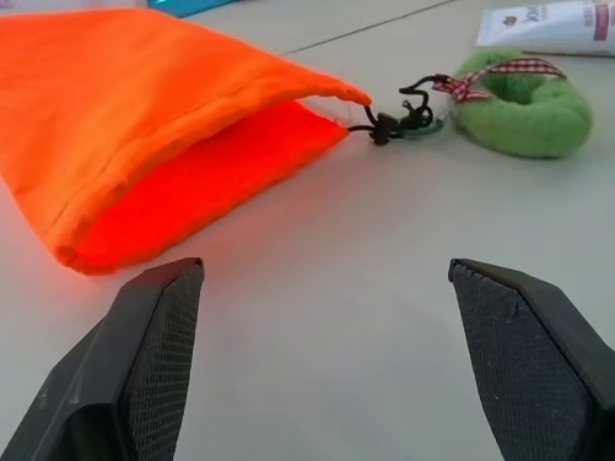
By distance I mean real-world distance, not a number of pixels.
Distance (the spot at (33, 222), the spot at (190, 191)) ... 61 millimeters
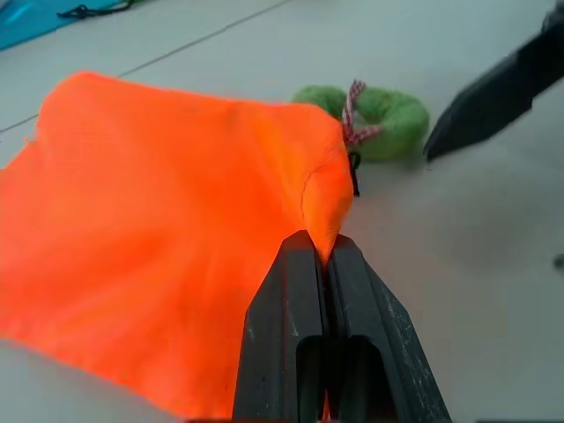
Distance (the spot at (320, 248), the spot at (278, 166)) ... 55 millimeters
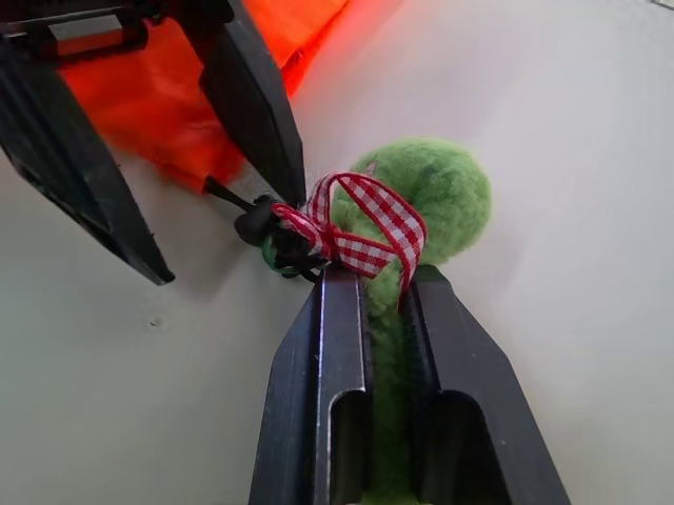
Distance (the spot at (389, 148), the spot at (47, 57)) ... 89 millimeters
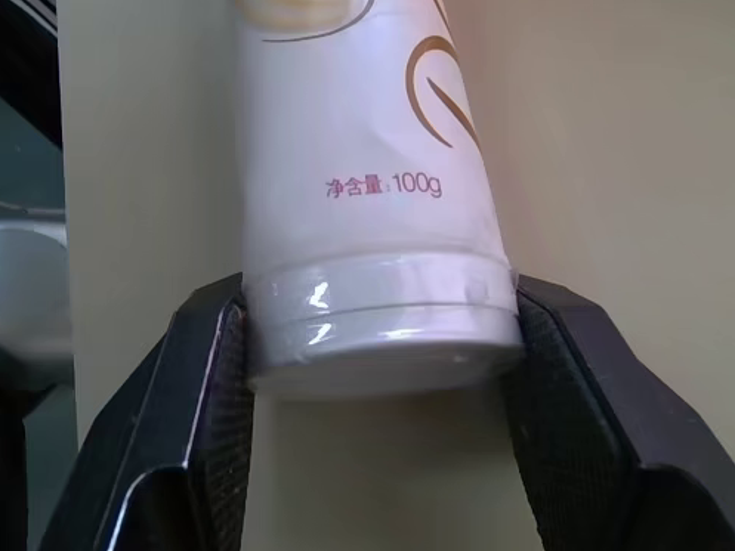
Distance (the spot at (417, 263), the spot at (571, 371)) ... 22 millimeters
